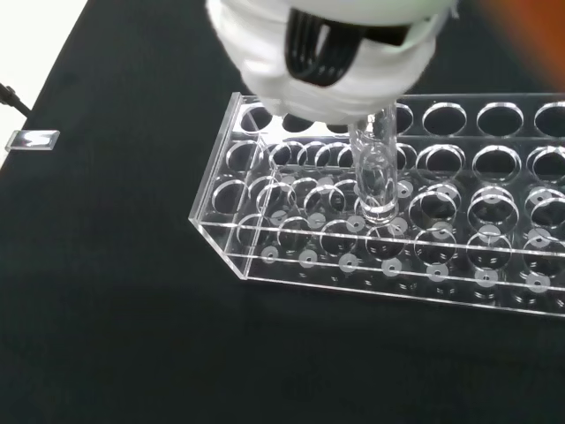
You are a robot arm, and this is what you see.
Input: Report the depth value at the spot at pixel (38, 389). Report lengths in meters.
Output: 0.321 meters
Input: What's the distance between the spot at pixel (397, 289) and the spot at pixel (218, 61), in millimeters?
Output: 233 millimeters
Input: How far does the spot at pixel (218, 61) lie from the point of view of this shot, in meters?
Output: 0.419 meters
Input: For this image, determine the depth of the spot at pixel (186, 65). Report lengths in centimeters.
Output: 42.6 centimeters
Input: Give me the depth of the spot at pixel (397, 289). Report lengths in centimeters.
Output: 29.0 centimeters
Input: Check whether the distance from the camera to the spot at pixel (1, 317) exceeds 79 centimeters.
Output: no
